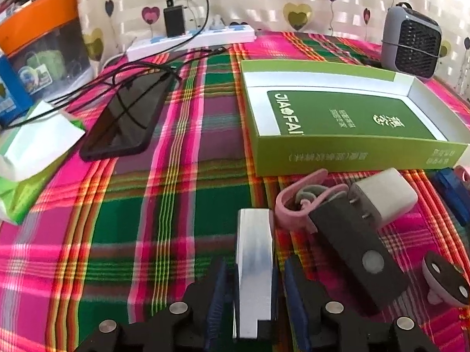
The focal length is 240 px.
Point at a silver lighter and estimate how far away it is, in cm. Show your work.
Pixel: (256, 265)
Endpoints: (235, 273), (277, 274)
Apparent span = √((277 - 235)² + (274 - 273)²) = 42 px
Real span ≈ 2.0 cm
Distance = focal length · real span / apparent span = 240 · 2.0 / 42 = 11.4 cm
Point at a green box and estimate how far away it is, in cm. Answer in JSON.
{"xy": [314, 115], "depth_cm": 21.2}
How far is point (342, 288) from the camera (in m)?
0.118
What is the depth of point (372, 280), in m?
0.099
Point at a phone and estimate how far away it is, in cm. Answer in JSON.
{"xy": [119, 133], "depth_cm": 19.2}
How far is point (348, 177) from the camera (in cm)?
16.7
